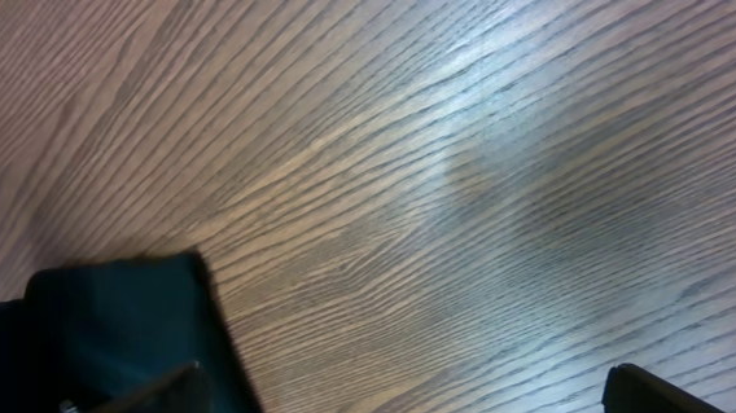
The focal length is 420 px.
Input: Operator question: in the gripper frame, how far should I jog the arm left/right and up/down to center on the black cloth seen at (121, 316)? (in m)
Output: Go 0.218 metres left and 0.119 metres down.
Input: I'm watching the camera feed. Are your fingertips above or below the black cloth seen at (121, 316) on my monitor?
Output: The fingertips appear below the black cloth seen at (121, 316) in the picture.
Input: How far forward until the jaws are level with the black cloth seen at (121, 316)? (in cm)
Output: Something like 18.7 centimetres.
